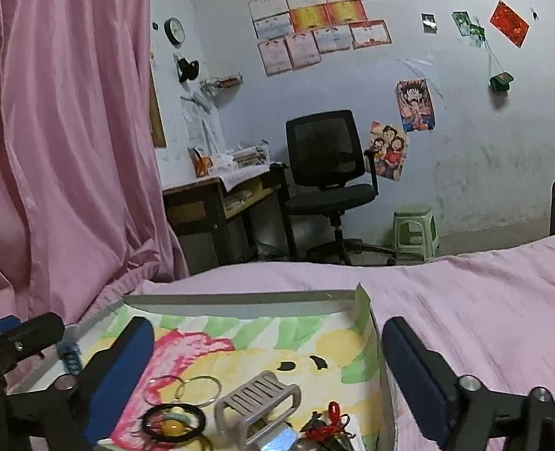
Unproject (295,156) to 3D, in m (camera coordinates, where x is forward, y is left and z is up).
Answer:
(1.843, -0.114, 0.433)

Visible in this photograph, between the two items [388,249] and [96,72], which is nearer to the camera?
[96,72]

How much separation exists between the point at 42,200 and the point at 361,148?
1.843 meters

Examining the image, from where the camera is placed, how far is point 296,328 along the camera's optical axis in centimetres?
33.1

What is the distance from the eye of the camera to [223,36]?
1944 mm

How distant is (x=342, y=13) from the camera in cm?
172.4

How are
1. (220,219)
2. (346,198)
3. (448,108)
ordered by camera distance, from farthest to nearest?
1. (448,108)
2. (346,198)
3. (220,219)

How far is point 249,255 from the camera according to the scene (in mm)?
2111

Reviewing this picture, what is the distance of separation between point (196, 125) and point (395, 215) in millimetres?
1378

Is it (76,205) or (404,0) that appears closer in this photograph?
(76,205)

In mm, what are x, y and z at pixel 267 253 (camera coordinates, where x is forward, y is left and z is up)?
(2186, 74, -206)

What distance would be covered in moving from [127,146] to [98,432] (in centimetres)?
99.0

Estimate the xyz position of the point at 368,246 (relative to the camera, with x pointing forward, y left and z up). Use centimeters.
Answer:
(193.2, -60.8, -13.6)

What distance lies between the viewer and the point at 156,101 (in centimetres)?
133.8

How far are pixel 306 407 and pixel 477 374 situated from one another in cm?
15.7

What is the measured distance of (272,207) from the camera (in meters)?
2.150

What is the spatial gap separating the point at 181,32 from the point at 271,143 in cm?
102.9

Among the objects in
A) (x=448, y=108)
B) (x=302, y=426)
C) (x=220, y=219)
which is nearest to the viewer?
(x=302, y=426)

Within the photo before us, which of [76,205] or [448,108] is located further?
[448,108]

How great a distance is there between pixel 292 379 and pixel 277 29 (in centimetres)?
226.1

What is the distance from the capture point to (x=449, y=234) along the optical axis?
1.918 meters

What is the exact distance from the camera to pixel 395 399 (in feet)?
0.564

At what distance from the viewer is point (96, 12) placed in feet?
2.402
